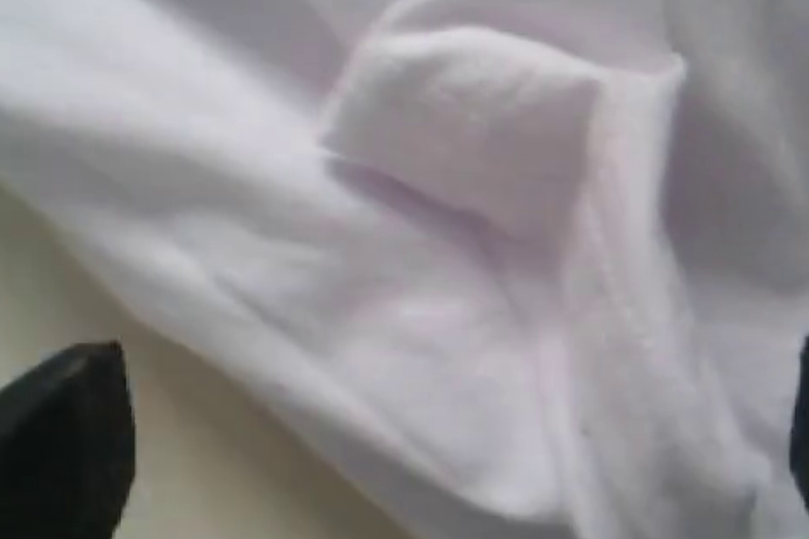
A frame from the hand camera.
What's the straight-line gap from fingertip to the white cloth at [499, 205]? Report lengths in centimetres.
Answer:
6.6 centimetres in a straight line.
